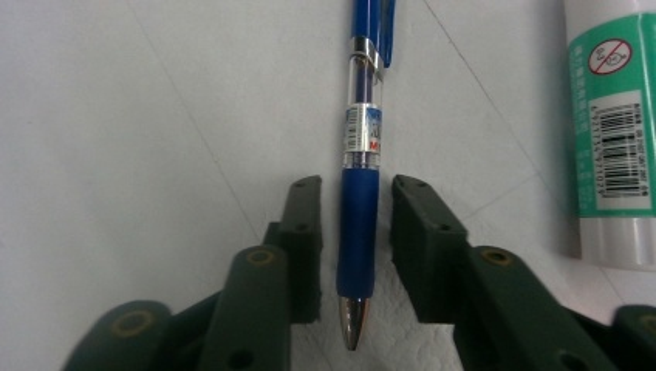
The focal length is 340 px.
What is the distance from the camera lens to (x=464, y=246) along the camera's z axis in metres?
0.070

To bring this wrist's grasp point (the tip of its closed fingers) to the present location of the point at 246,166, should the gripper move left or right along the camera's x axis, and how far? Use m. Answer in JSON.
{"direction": "left", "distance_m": 0.036}

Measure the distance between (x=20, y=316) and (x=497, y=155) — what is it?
166mm

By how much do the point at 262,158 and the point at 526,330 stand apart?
0.289 feet

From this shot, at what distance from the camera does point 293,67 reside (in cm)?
11.7

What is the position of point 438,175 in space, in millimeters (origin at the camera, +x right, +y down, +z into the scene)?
(38, -3, 114)

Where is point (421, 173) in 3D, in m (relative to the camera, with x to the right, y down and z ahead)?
(0.032, -0.004, 0.114)

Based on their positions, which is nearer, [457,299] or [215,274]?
[457,299]

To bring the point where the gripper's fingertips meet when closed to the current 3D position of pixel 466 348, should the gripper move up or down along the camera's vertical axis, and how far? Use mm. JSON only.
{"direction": "down", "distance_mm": 27}

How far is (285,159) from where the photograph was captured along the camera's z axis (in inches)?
4.49

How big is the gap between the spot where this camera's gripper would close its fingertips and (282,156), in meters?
0.029

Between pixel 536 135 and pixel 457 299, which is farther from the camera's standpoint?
pixel 536 135

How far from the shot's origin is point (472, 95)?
11.7 centimetres

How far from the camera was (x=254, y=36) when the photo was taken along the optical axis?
0.118m

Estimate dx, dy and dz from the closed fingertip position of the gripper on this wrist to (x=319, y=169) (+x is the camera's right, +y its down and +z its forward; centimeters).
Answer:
(-1.1, -1.2, 0.2)

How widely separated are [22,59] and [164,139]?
0.190ft

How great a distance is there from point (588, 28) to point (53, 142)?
176mm

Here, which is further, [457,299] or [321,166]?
[321,166]

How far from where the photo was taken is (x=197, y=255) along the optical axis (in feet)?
0.364

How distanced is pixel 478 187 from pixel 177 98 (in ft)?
0.353

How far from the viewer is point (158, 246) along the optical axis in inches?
4.37

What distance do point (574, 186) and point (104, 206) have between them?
159mm

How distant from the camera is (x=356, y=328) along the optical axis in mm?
103

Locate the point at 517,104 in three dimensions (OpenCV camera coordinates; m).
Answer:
(0.066, -0.028, 0.117)

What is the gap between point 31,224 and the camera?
0.365 feet
